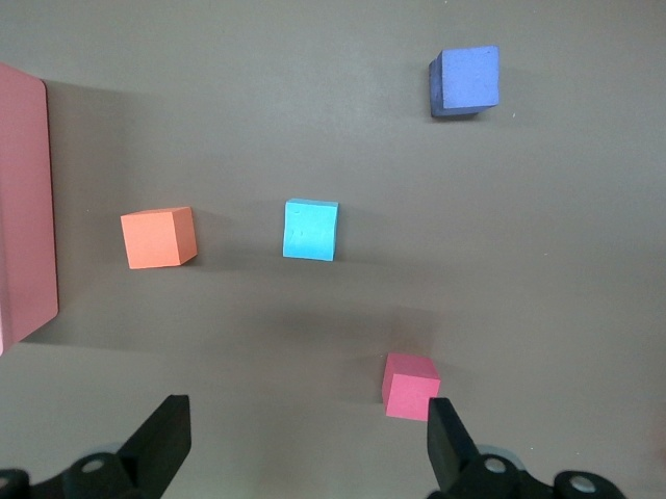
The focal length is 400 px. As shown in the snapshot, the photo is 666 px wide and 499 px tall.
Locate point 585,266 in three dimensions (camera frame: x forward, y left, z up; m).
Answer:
(0.519, -0.323, -0.016)

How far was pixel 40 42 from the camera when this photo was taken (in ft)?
1.524

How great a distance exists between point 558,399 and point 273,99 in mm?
554

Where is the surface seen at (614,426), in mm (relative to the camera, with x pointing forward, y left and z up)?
(569, -396, -246)

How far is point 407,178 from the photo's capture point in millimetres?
496

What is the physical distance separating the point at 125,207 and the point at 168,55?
190mm

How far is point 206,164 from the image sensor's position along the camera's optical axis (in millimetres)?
493

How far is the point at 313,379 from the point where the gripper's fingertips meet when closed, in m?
0.406

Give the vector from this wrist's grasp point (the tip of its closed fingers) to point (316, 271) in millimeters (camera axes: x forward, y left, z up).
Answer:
(358, 15, 39)

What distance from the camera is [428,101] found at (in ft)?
1.565

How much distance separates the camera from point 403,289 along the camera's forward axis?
1.727ft

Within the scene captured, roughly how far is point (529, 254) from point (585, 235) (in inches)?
2.92

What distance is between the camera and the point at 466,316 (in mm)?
534

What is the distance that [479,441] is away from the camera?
22.63 inches

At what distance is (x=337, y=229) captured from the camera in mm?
510

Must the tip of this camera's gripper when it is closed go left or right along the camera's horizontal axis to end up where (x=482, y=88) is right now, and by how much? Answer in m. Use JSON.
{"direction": "right", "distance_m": 0.162}

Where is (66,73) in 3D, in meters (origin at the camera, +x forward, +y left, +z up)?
(0.471, 0.319, 0.213)

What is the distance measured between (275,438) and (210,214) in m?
0.328

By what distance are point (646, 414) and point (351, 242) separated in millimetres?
486

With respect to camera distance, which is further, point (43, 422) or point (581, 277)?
point (43, 422)

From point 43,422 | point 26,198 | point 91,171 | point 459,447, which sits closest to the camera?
point 459,447

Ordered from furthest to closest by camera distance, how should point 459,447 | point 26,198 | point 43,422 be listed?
point 43,422 > point 26,198 > point 459,447

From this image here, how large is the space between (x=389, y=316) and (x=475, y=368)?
0.141 metres

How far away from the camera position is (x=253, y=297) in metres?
0.530

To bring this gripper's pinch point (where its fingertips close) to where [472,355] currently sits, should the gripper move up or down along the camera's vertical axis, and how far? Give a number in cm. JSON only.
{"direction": "down", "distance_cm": 7.5}

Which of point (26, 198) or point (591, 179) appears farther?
point (591, 179)
